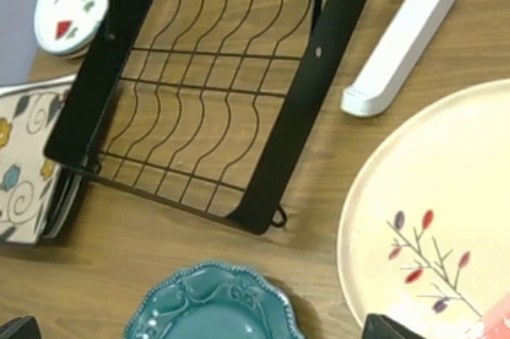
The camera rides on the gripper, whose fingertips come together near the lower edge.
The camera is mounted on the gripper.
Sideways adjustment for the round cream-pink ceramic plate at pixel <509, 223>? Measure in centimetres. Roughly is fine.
The horizontal offset in the image from the tool tip to the round cream-pink ceramic plate at pixel <509, 223> is 19 cm right.
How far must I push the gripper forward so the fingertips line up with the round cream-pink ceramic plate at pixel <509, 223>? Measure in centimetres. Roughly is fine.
Along where the gripper points, the separation between its tips and the round cream-pink ceramic plate at pixel <509, 223> is 16 cm.
